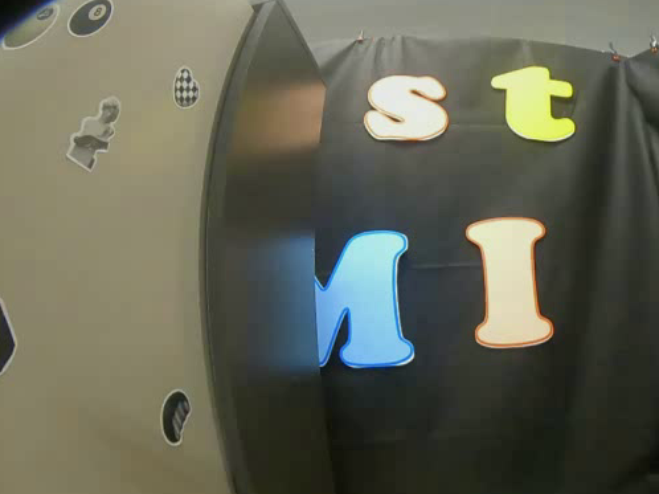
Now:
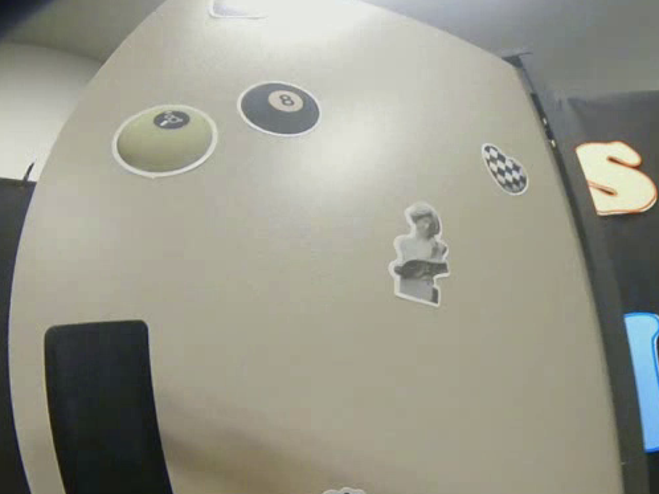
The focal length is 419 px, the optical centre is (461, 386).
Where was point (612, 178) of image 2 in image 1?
[405, 107]
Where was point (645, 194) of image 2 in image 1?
[434, 125]
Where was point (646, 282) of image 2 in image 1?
[406, 204]
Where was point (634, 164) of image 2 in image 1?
[436, 98]
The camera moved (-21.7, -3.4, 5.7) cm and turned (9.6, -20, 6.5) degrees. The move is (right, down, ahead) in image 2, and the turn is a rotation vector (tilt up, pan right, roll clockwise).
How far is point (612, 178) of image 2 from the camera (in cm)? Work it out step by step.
Match in image 1: (405, 107)
Lens distortion: too large to triangulate
Estimated depth ≈ 69.7 cm
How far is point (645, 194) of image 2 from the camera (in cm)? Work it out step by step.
Match in image 1: (434, 125)
Lens distortion: too large to triangulate
Estimated depth ≈ 67.7 cm
